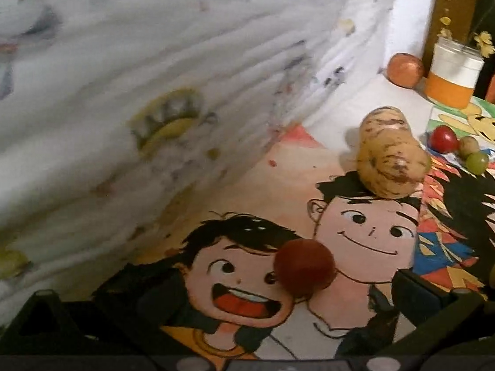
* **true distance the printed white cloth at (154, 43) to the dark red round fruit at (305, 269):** 12.2 cm
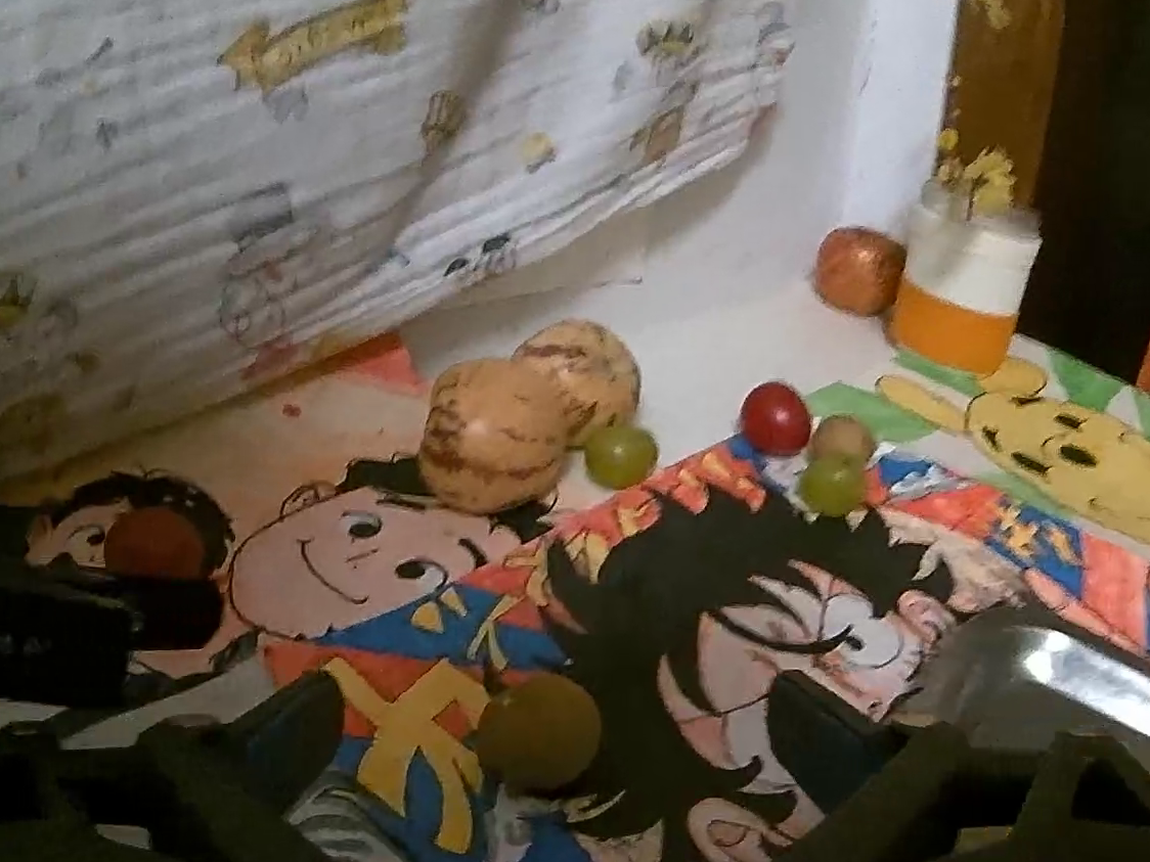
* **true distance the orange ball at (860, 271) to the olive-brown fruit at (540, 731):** 42.4 cm
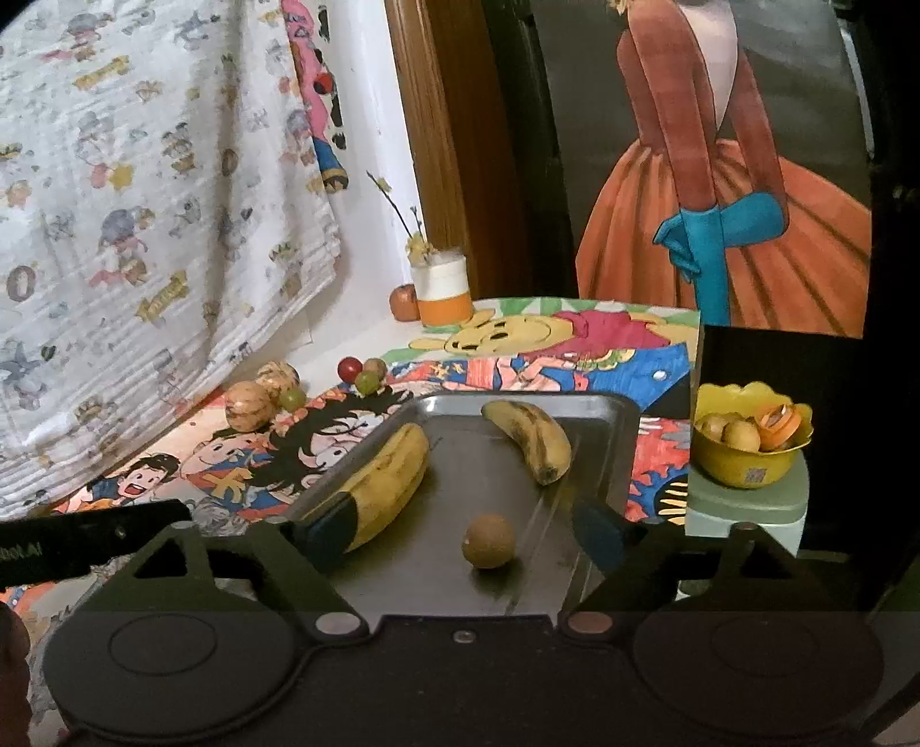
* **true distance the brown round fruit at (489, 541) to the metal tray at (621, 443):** 11.7 cm
